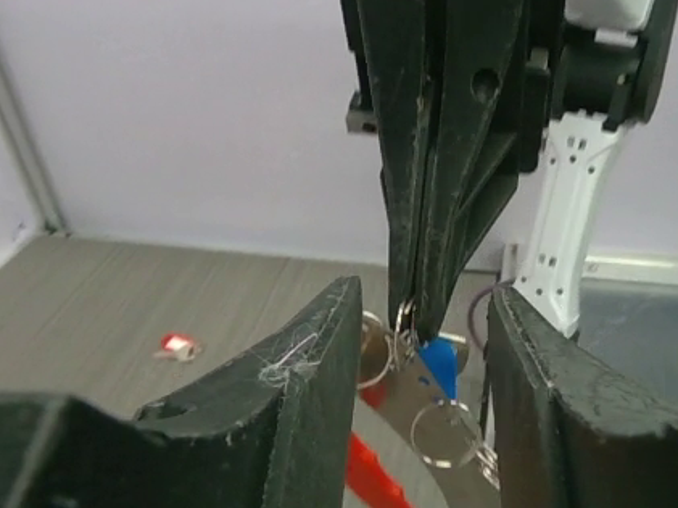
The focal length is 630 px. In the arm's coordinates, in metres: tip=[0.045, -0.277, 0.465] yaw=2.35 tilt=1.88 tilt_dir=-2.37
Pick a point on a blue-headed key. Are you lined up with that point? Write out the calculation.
Blue-headed key: pixel (440, 363)
Going straight down, the gripper lands: below the picture
Error right in the picture: about 0.004 m
Error up in the picture: about 0.025 m
Picture right, in the arm's axes = (cos(yaw), sin(yaw)) = (cos(2.35), sin(2.35)) = (-0.703, 0.711)
Picture up, in the arm's axes = (-sin(yaw), cos(yaw)) = (-0.711, -0.703)
Move = error right * picture right + error up * picture up = 0.004 * (-0.703, 0.711) + 0.025 * (-0.711, -0.703) = (-0.021, -0.015) m
Target = tip + move = (0.045, -0.277) + (-0.021, -0.015) = (0.024, -0.292) m
Distance to move = sqrt((-0.021)^2 + (-0.015)^2) = 0.026 m
Lined up (within 0.02 m)? 0.026 >= 0.02, so no
